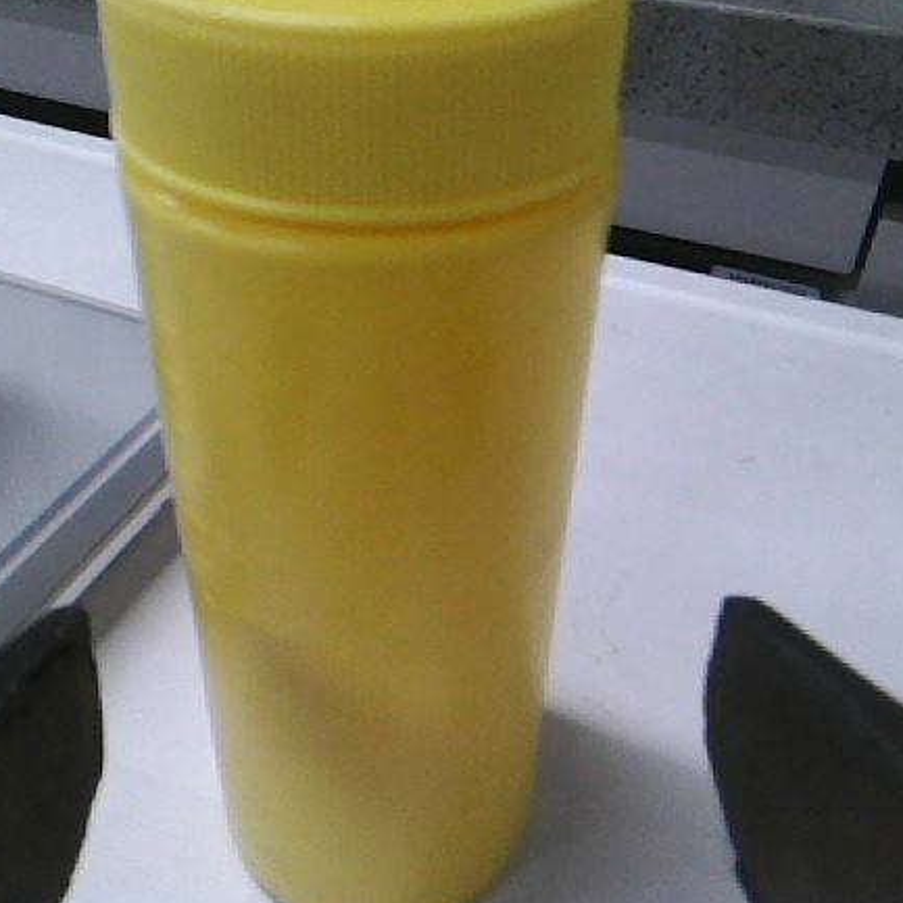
To center the bottle on the tool axis, the gripper moves 0.7 cm left and 6.2 cm up.
